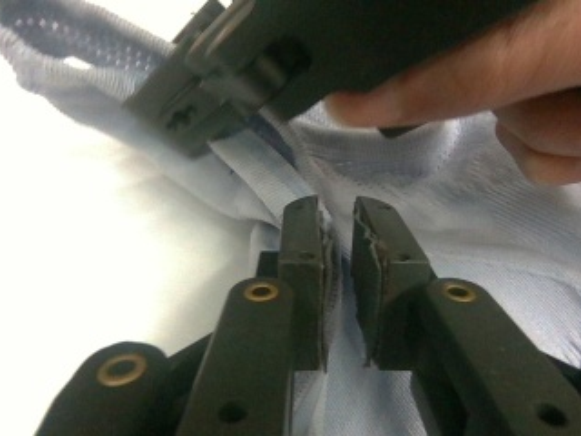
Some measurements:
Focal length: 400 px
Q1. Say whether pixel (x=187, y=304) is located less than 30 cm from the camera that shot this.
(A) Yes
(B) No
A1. A

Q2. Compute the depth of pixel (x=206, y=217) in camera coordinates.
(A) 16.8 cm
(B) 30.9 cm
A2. A

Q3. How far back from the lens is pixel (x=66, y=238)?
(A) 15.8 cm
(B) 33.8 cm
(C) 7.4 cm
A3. A

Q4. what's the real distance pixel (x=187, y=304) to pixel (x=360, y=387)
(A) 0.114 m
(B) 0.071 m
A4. B

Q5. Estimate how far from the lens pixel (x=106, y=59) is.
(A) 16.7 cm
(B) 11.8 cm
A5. B

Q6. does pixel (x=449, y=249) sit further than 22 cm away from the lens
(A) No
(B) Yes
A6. A

